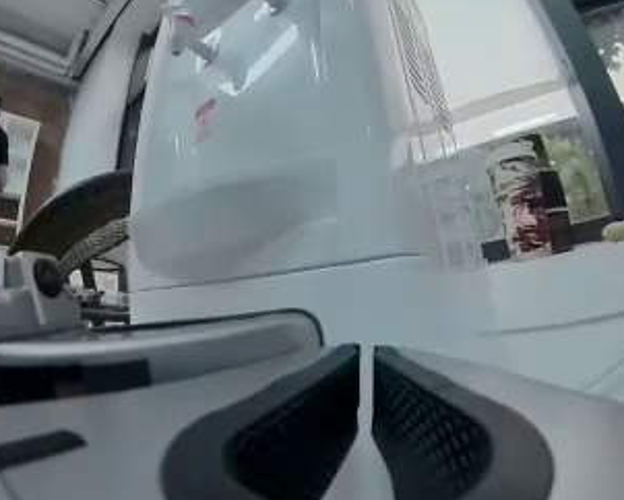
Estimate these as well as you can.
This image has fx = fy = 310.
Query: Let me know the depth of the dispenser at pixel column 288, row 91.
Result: 22.6 centimeters
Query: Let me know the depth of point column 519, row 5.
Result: 58.0 centimeters
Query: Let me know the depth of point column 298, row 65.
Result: 22.2 centimeters
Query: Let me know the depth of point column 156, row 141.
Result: 33.1 centimeters
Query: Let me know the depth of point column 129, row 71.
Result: 221.8 centimeters
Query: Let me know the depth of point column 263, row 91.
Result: 24.7 centimeters
